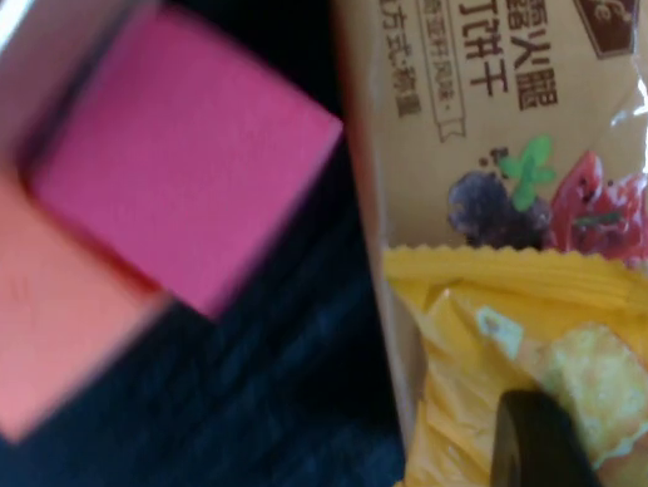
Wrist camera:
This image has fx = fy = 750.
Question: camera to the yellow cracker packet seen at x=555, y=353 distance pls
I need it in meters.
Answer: 0.107 meters.

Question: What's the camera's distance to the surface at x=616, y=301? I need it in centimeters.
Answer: 10.7 centimeters.

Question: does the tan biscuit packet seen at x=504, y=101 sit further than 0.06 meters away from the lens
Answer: Yes.

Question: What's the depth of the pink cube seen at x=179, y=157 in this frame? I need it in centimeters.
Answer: 12.2 centimeters.

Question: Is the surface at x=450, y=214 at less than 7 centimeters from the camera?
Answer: No.

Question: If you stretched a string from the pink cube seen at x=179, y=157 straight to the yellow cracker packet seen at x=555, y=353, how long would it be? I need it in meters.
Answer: 0.065 meters.

